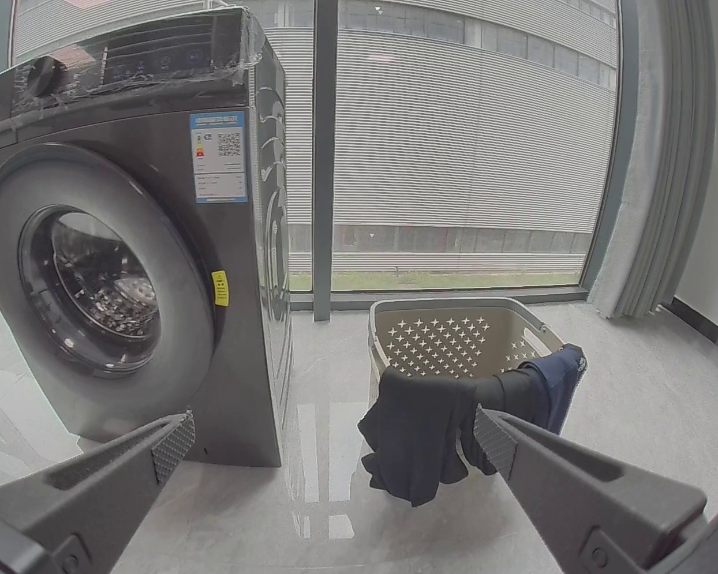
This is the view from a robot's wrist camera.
camera range to the surface at (497,218)	51 in
the surface at (504,160) distance from lens	46 in
closest between the surface at (158,142) and the surface at (311,62)	The surface at (158,142)
the surface at (243,18) depth estimate	10 in
